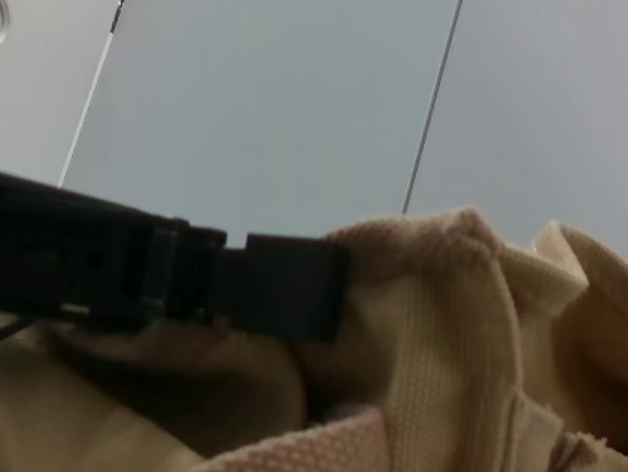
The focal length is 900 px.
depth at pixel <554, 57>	25 in
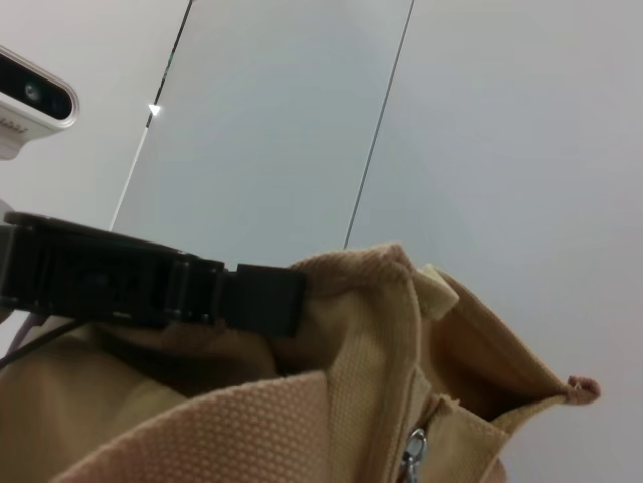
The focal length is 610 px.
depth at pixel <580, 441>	20 in
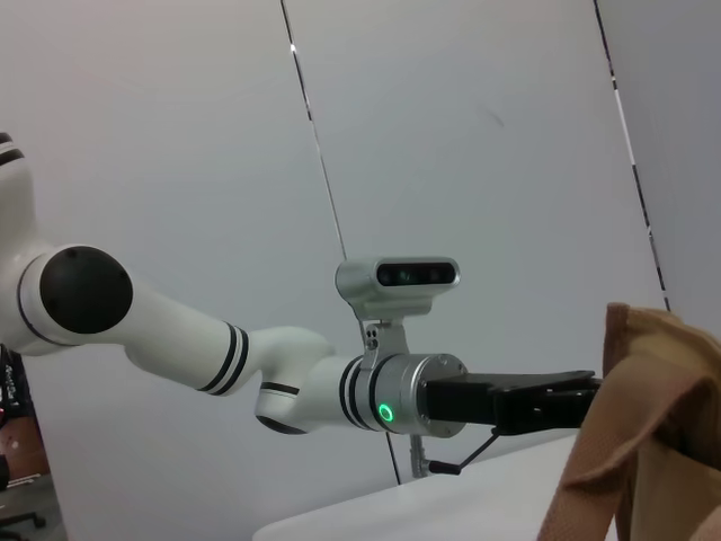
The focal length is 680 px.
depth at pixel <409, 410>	19 in
